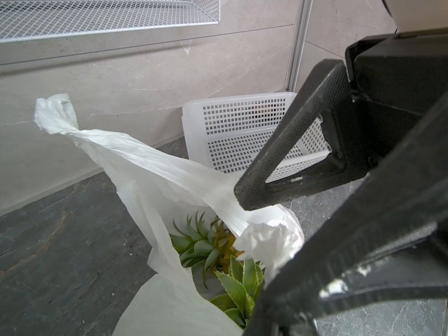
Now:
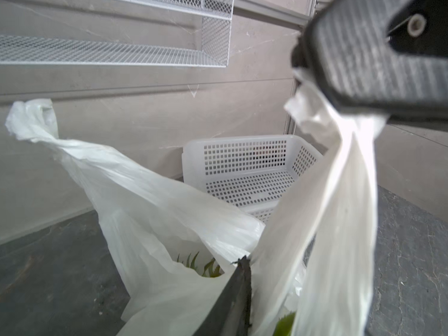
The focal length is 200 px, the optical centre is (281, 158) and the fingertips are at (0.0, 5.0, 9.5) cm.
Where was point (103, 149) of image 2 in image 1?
[121, 135]
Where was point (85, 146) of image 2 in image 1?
[106, 134]
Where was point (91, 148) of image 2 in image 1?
[111, 135]
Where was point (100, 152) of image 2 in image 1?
[119, 139]
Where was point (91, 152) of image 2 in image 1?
[113, 139]
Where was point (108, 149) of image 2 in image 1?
[124, 135]
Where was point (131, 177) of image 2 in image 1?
[147, 158]
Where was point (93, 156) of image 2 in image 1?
[115, 142]
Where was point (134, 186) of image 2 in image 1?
[151, 166]
